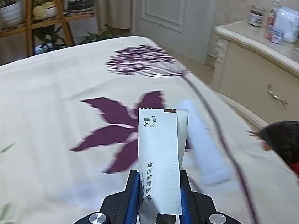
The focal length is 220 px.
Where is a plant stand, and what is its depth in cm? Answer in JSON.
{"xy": [29, 13], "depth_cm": 90.9}
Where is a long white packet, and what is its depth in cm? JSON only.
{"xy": [202, 143], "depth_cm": 21.2}
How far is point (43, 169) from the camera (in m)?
0.181
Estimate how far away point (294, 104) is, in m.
0.782
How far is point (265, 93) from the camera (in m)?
0.880
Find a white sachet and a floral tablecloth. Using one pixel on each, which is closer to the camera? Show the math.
White sachet: at (160, 150), depth ≈ 12.6 cm
Floral tablecloth: at (16, 125), depth ≈ 21.9 cm
Comparison: 12.6 < 21.9
Answer: white sachet
